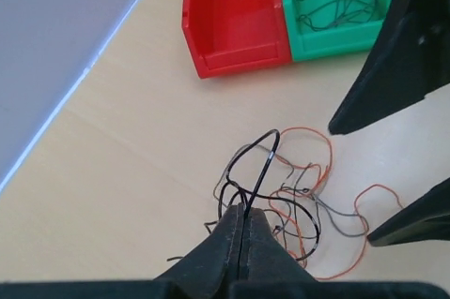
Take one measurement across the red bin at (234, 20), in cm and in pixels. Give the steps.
Real span ≈ 11.7 cm
Edges: (183, 11), (281, 0)
Span in pixels = √((281 - 183)² + (11 - 0)²) = 99 px
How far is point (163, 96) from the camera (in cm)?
50.4
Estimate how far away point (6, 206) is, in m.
0.514
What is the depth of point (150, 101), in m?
0.506
